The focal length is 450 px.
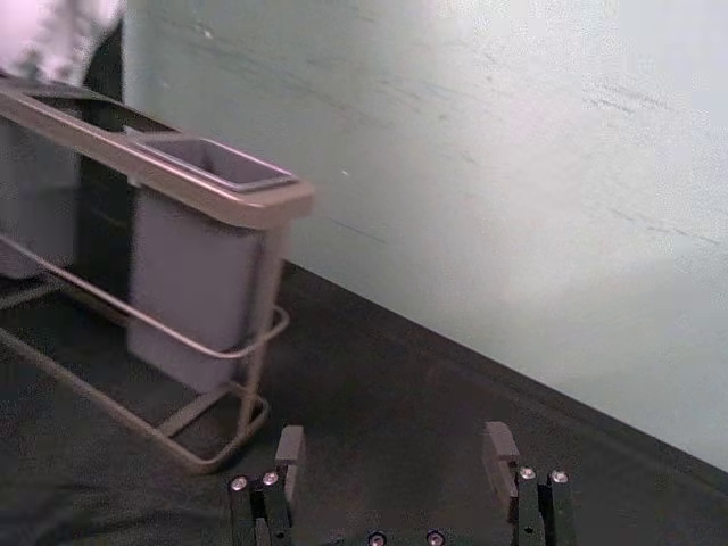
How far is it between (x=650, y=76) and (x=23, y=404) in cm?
71.7

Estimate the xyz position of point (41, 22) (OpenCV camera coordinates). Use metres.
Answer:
(-0.154, -0.121, 0.213)

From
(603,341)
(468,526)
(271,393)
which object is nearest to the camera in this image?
(468,526)

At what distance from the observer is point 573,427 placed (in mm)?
388

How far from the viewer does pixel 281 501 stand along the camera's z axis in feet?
0.416

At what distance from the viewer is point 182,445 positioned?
262mm

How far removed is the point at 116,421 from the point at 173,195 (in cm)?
15.2

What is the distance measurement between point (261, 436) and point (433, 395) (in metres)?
0.151

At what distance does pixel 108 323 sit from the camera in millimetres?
333

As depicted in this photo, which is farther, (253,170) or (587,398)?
(587,398)

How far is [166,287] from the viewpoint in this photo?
0.739 feet

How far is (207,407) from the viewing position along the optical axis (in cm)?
28.8

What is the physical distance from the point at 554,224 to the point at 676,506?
41.1cm

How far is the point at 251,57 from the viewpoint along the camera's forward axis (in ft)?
2.500

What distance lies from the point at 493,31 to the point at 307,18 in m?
0.291

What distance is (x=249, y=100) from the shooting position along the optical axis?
79.0 centimetres

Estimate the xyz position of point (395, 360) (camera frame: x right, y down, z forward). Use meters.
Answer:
(0.029, 0.077, 0.400)

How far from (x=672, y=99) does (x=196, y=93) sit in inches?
29.94

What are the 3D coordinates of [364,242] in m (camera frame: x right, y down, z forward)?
(0.003, -0.055, 0.792)

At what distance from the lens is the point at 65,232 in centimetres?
29.2

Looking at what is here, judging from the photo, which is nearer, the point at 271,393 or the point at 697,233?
the point at 271,393

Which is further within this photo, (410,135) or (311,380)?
(410,135)

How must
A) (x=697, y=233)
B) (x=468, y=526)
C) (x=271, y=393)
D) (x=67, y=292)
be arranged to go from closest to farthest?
(x=468, y=526) → (x=271, y=393) → (x=67, y=292) → (x=697, y=233)
